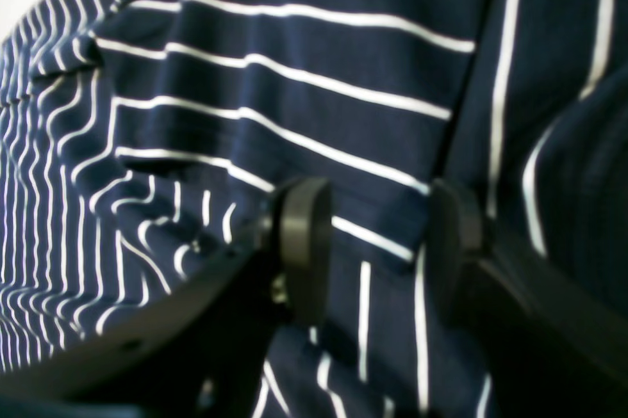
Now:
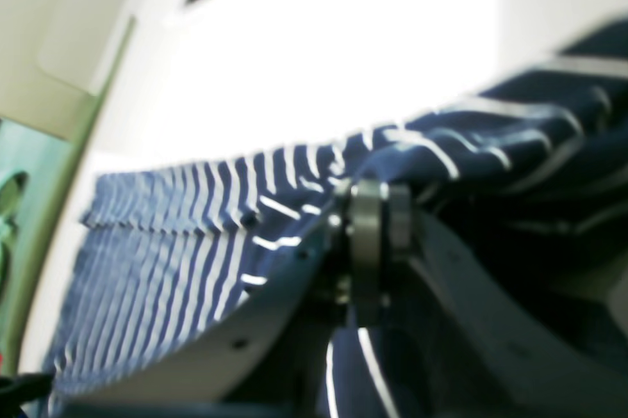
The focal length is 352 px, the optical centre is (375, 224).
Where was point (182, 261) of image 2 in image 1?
[49, 125]
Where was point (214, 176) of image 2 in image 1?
[63, 6]
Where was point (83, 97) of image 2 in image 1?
out of view
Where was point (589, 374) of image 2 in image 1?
on the gripper
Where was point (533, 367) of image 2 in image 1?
on the gripper
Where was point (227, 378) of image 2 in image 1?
on the gripper
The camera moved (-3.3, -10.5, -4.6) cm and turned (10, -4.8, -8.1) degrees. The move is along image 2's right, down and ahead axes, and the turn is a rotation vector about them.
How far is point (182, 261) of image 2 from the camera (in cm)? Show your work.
Same point in image 1: (49, 125)
Lens distortion: small
With the camera's turn undone = (49, 125) rotated by (-10, 4.8, 8.1) degrees = (122, 155)
Parallax in y = 155 - 261 = -106 px
Pixels from centre = 155 - 224 = -69 px
Depth = (focal length × move down - pixels from centre × move ahead) / parallax = (352 × (-10.5) - (-69) × (-4.6)) / (-106) = (-3696 - 317.4) / (-106) = -4013.4 / (-106) = 37.9 cm
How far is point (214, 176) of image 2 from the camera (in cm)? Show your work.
Same point in image 1: (63, 6)
Lens distortion: too large to triangulate
Depth ≈ 37.5 cm
